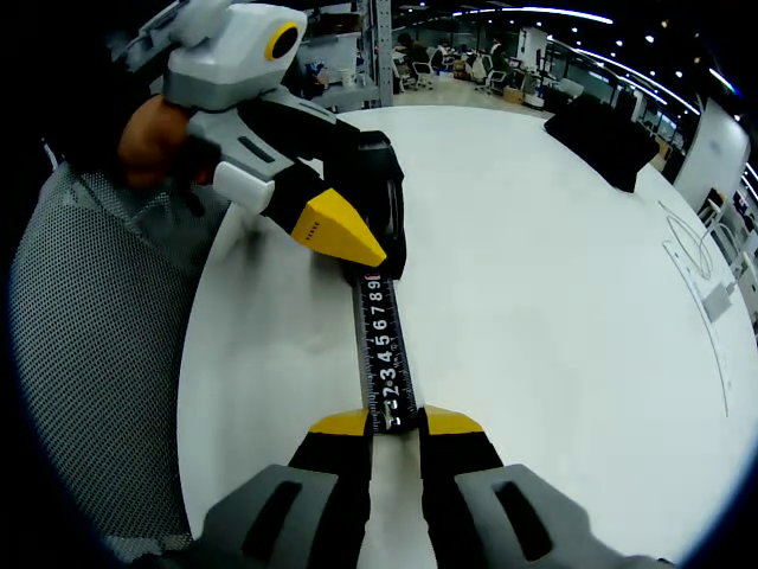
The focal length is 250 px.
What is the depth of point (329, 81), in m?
0.829
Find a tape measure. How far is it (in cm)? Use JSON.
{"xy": [385, 372], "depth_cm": 12.4}
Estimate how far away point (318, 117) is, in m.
0.147
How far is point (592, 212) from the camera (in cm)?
22.0
